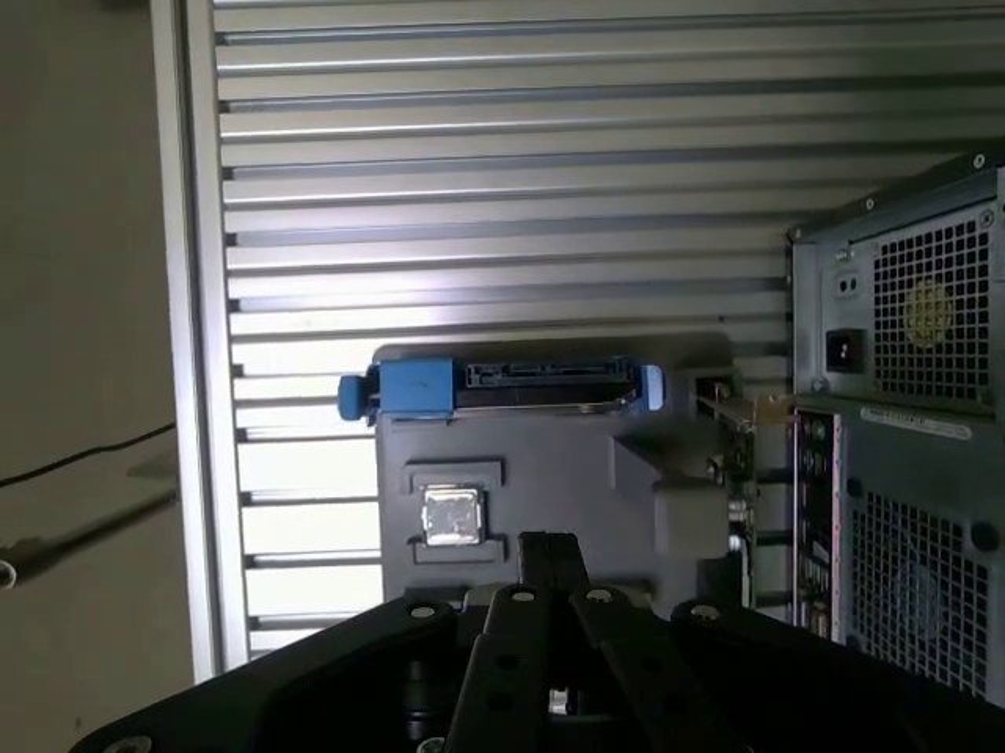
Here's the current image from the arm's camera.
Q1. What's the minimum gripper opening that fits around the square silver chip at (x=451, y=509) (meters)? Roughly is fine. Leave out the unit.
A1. 0.03

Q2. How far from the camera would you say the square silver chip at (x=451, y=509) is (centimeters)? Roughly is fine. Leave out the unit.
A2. 36

